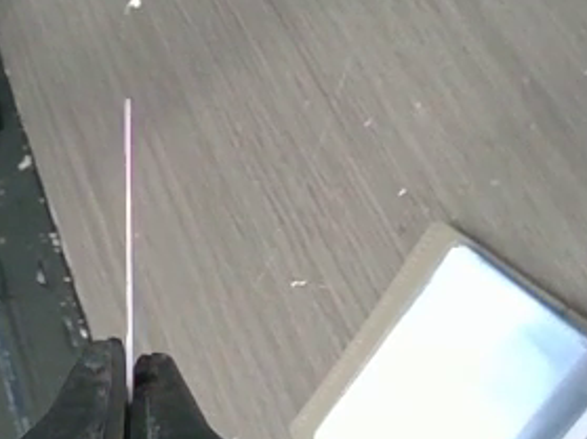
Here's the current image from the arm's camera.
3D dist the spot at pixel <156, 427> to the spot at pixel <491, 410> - 0.23 m
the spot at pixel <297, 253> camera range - 0.39 m
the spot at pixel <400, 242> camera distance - 0.36 m
